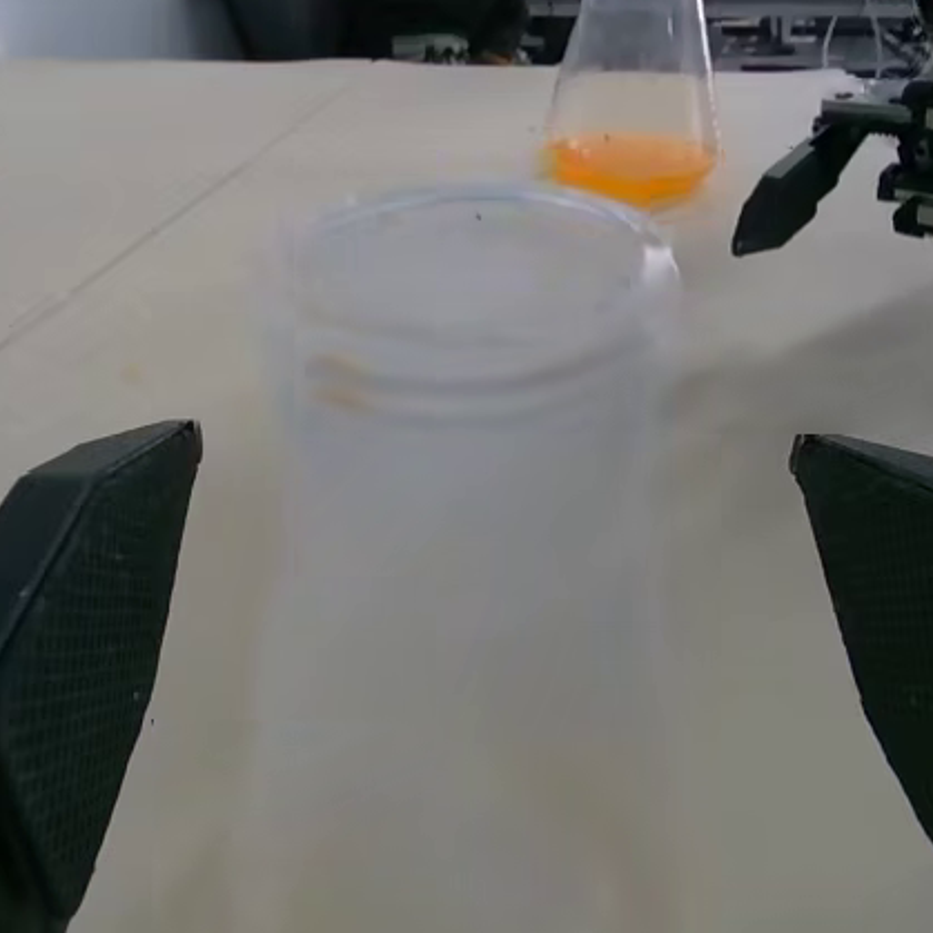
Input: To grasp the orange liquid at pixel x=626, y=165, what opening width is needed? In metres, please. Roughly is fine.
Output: about 0.03 metres
